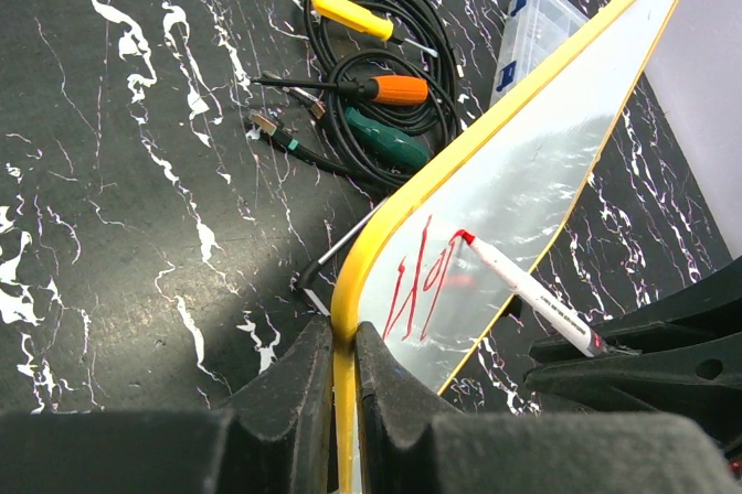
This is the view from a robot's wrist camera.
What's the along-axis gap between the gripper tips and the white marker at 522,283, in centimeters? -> About 3.9 centimeters.
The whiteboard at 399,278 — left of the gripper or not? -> No.
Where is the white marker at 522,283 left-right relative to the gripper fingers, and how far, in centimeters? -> Right: 7.4 centimeters.
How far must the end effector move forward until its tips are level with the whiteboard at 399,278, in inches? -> About 0.5 inches.
